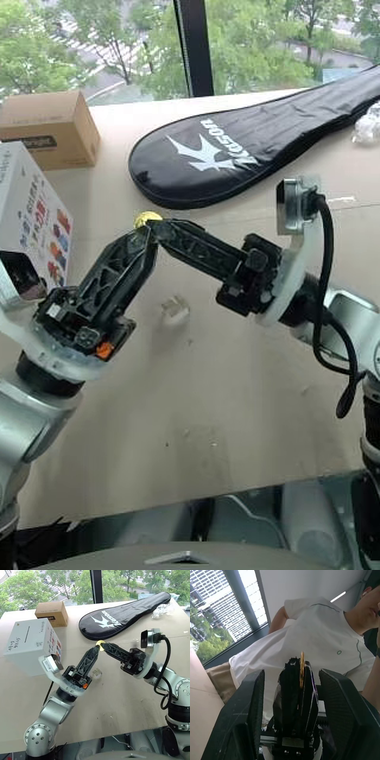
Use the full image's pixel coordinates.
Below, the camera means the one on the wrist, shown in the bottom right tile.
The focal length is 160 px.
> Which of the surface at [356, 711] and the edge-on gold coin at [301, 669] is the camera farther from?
The edge-on gold coin at [301, 669]
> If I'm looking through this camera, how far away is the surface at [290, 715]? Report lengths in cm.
10.4 centimetres
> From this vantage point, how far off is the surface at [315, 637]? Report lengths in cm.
69.7 centimetres
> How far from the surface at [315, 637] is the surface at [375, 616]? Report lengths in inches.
9.6 inches
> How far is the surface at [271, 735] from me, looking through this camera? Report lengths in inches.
4.8 inches
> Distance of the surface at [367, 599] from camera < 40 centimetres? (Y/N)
N
